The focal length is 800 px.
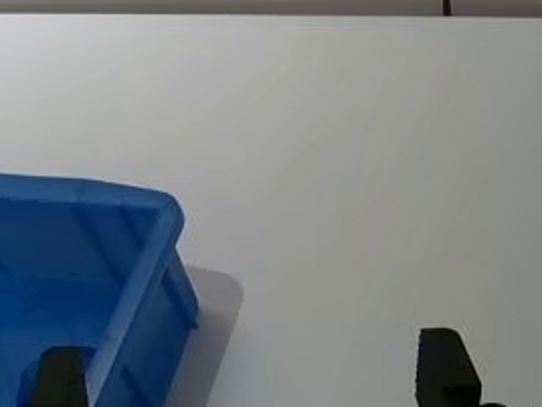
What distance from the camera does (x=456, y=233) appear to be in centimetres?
39.6

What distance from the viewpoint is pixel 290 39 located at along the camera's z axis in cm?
51.1

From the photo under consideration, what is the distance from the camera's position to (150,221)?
1.155 ft

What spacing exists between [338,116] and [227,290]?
5.01 inches

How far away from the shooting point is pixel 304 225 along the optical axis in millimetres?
416

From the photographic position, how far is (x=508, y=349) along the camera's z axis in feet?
1.16

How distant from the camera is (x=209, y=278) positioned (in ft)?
1.33

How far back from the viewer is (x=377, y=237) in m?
0.40

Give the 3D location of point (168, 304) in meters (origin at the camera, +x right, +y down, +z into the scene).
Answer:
(-0.046, 0.045, 0.359)

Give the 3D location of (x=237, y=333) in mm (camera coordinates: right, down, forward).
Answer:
(-16, 61, 383)

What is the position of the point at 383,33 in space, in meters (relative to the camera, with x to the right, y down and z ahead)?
(0.070, -0.107, 0.498)

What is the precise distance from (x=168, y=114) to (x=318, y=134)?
0.320 feet

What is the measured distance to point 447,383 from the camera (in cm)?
16.0

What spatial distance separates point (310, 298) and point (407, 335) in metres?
0.05

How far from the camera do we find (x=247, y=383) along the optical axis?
1.198ft

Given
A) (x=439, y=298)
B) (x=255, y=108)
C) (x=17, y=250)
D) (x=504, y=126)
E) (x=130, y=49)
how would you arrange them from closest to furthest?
(x=439, y=298) → (x=17, y=250) → (x=504, y=126) → (x=255, y=108) → (x=130, y=49)

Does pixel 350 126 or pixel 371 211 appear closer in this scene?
pixel 371 211

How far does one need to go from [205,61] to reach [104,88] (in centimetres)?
6.9

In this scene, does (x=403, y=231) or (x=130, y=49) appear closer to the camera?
(x=403, y=231)

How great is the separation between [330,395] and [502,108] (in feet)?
0.63

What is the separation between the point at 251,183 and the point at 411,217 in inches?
3.54

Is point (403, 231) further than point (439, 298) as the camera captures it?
Yes

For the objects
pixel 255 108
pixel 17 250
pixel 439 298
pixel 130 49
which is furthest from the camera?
pixel 130 49
